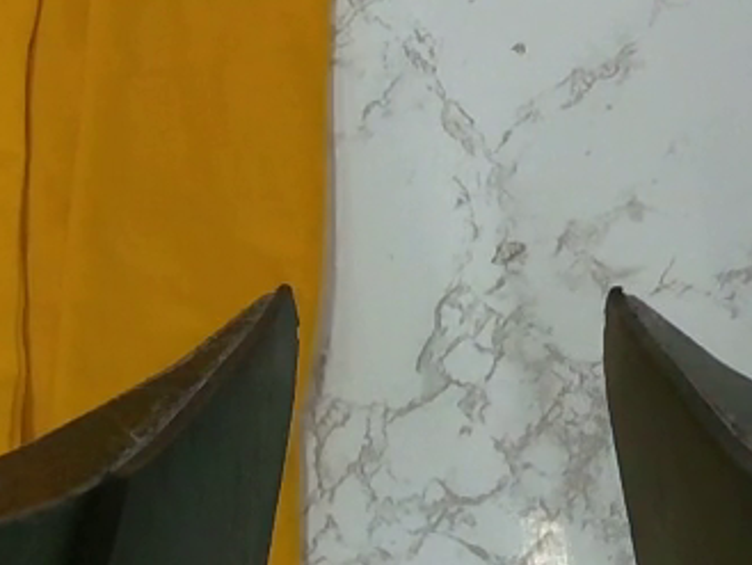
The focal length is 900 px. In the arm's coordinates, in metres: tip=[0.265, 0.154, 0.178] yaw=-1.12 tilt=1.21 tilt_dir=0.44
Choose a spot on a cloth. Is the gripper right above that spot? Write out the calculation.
Cloth: at (35, 142)
Going straight down, the gripper lands at: (446, 418)
Offset right in the image ~ -0.147 m
Offset up in the image ~ 0.097 m
Image right, in the arm's axes = (cos(yaw), sin(yaw)) = (cos(-1.12), sin(-1.12)) = (0.436, -0.900)
Image up, in the arm's axes = (-sin(yaw), cos(yaw)) = (0.900, 0.436)
Move = offset right * image right + offset up * image up = -0.147 * (0.436, -0.900) + 0.097 * (0.900, 0.436) = (0.023, 0.175) m
New position = tip + move = (0.265, 0.154) + (0.023, 0.175) = (0.288, 0.329) m
Length of the move = sqrt(0.023**2 + 0.175**2) = 0.177 m
Lined up (within 0.02 m)? 0.177 >= 0.02, so no
